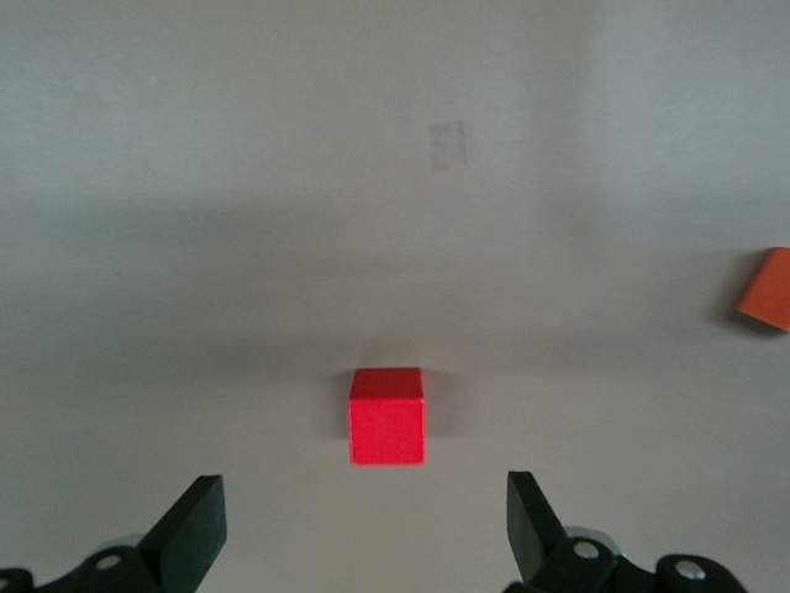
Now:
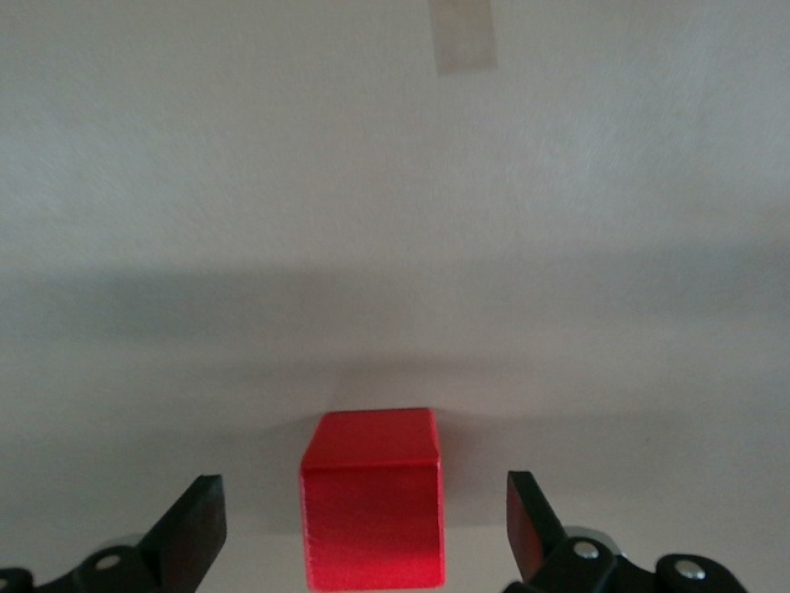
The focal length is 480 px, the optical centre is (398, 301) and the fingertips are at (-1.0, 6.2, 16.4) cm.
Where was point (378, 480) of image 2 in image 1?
[390, 409]
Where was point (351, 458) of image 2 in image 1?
[375, 396]
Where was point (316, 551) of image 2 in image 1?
[356, 444]
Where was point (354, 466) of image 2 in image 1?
[377, 400]
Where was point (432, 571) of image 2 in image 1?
[418, 456]
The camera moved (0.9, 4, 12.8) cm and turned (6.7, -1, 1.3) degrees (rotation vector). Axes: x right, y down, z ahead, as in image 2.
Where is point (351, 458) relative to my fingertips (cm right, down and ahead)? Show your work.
Same point in image 1: (375, 396)
Lens distortion: small
With the camera's turn undone = (375, 396) rotated by (-6.7, 1, -1.3) degrees = (386, 456)
Parallax in x = 386 - 351 = 35 px
Pixels from centre = 386 - 398 = -12 px
Depth = (focal length · move right - pixels from centre · move ahead) / parallax = (480 · 0.9 - (-12) · 12.8) / 35 = (432 - (-153.6)) / 35 = 585.6 / 35 = 16.7 cm
Right of the camera = (x - centre x) · depth / focal length = (351 - 398) · 16.7 / 480 = -1.6 cm
Down from the camera = (y - centre y) · depth / focal length = (458 - 301) · 16.7 / 480 = 5.5 cm
From the fingertips = (right, down, depth) - fingertips = (-1.6, 5.5, 16.7) - (-1.0, 6.2, 16.4) = (-0.6, -0.7, 0.3) cm
If I closed now, would that point be between the fingertips? yes
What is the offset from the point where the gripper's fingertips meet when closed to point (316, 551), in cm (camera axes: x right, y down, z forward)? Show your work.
Same point in image 1: (356, 444)
Lens distortion: small
With the camera's turn undone = (356, 444) rotated by (-6.7, 1, -1.3) degrees = (367, 508)
Parallax in x = 367 - 316 = 51 px
Pixels from centre = 367 - 398 = -31 px
Depth = (focal length · move right - pixels from centre · move ahead) / parallax = (480 · 0.9 - (-31) · 12.8) / 51 = (432 - (-396.8)) / 51 = 828.8 / 51 = 16.3 cm
Right of the camera = (x - centre x) · depth / focal length = (316 - 398) · 16.3 / 480 = -2.8 cm
Down from the camera = (y - centre y) · depth / focal length = (551 - 301) · 16.3 / 480 = 8.5 cm
From the fingertips = (right, down, depth) - fingertips = (-2.8, 8.5, 16.3) - (-1.0, 6.2, 16.4) = (-1.8, 2.3, -0.1) cm
If I closed now, would that point be between the fingertips? no
